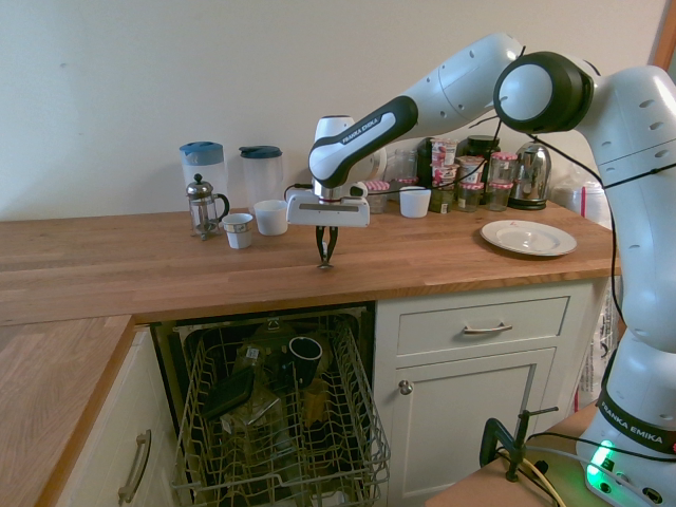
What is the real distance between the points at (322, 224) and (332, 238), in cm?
4.5
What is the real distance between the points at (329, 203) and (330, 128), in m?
0.169
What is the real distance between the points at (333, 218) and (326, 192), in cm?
7.5
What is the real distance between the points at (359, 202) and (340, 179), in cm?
18.1
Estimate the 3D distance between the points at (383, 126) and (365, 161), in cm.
12.6
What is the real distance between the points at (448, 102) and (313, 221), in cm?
43.5
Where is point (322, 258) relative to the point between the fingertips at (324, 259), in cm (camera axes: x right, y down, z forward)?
-0.5, -0.3, -1.4
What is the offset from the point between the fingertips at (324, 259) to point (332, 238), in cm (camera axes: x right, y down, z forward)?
1.9, -5.2, -3.4
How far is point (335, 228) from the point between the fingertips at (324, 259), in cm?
9.1
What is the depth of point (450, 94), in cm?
67.7
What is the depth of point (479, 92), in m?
0.656
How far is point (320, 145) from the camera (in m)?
0.817
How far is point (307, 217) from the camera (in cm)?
100.5
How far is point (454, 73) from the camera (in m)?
0.664
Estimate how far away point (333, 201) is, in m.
0.980
